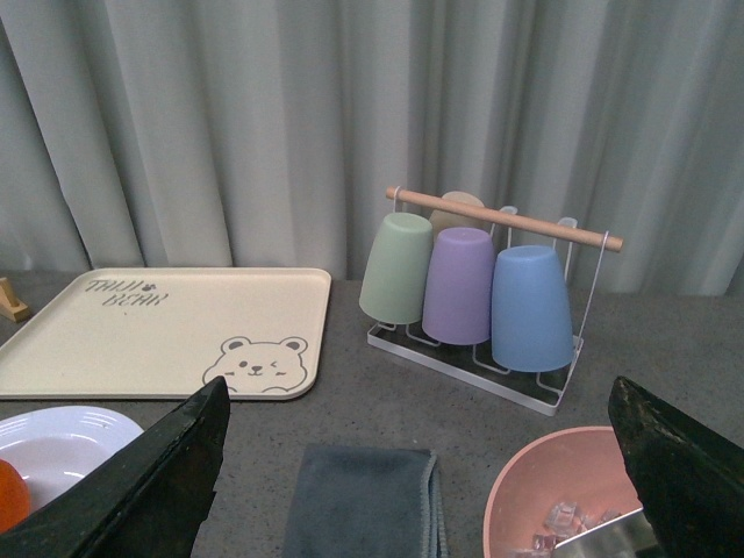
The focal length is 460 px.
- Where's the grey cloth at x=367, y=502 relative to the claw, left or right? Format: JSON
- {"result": "left"}
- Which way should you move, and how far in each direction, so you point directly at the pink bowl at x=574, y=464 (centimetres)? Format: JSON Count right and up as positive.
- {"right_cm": 13.8, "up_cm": -21.0}
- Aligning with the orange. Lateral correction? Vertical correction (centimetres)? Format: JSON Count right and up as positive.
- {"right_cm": -28.1, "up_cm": -25.5}
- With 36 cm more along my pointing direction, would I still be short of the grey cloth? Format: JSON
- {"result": false}
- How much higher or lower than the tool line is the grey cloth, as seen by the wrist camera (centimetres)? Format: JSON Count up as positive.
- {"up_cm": -27.2}
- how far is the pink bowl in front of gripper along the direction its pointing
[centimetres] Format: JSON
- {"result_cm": 14.8}
